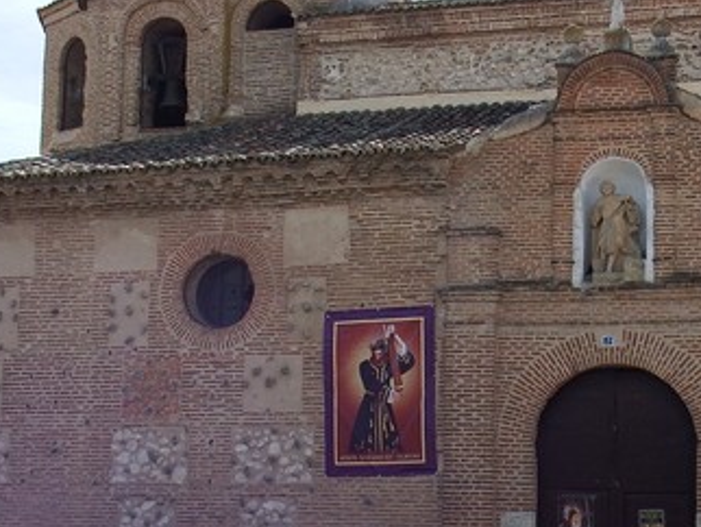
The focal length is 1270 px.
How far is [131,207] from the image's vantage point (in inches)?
641

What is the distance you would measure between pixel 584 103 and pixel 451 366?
334 centimetres

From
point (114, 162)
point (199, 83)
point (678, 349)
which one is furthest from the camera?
point (199, 83)

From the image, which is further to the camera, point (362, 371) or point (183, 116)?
point (183, 116)

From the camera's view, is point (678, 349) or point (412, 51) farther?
point (412, 51)

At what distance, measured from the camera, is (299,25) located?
1988 centimetres

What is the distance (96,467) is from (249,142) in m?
4.83

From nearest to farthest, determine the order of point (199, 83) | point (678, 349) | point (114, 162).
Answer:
point (678, 349) < point (114, 162) < point (199, 83)

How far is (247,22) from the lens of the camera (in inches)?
848

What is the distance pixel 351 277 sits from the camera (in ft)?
49.2

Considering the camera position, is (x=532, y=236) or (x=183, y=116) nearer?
(x=532, y=236)

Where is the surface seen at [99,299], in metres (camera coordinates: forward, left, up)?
(16.22, 3.12, -0.46)

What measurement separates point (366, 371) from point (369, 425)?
24.7 inches

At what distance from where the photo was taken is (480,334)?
14237 mm

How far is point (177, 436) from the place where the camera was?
15.4m

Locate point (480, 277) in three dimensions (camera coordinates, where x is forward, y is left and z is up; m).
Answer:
(14.35, -1.47, -0.16)

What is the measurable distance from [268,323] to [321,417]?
1.33 metres

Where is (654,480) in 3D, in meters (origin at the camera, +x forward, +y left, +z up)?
(13.62, -3.33, -2.37)

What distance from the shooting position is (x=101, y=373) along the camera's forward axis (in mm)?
15982

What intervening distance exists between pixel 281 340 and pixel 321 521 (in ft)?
7.16

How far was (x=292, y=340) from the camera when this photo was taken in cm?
1511

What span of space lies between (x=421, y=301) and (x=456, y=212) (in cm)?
110

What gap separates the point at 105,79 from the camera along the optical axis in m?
22.1
